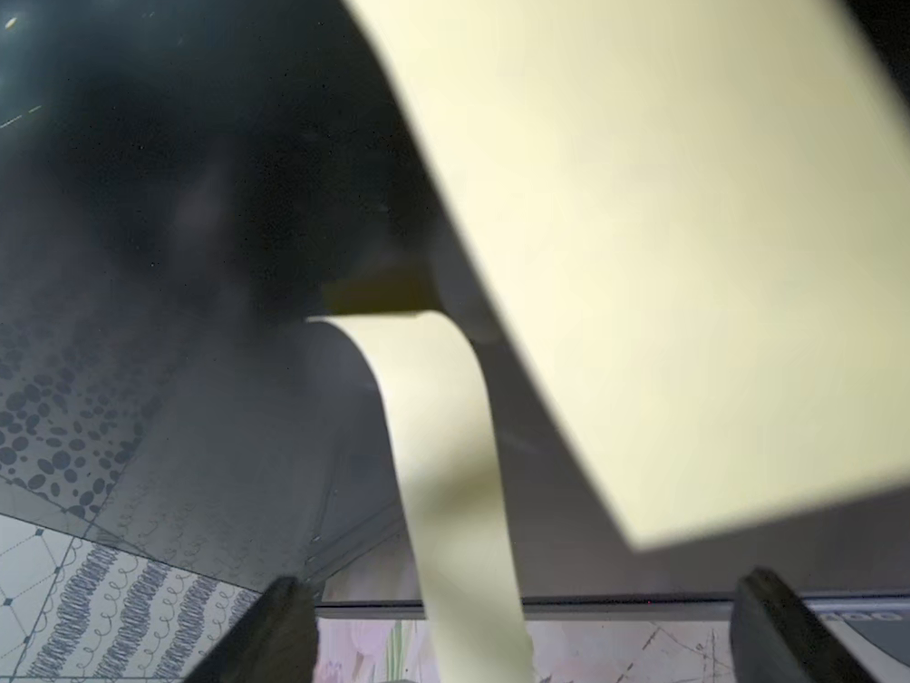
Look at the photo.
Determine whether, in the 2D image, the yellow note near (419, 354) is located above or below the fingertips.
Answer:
above
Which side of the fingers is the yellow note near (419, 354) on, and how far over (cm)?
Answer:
left by 1.6cm
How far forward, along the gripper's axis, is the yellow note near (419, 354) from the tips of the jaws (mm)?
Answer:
17mm
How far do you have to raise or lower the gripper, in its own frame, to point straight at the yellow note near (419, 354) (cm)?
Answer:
up by 3.3cm
